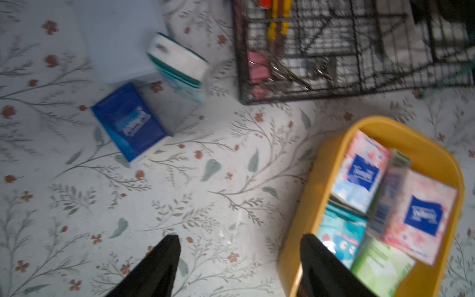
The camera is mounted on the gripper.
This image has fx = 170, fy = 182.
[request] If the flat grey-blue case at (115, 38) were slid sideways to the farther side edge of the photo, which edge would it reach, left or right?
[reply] right
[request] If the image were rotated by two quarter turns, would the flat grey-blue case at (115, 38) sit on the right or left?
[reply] right
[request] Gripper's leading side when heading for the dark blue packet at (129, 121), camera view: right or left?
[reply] left
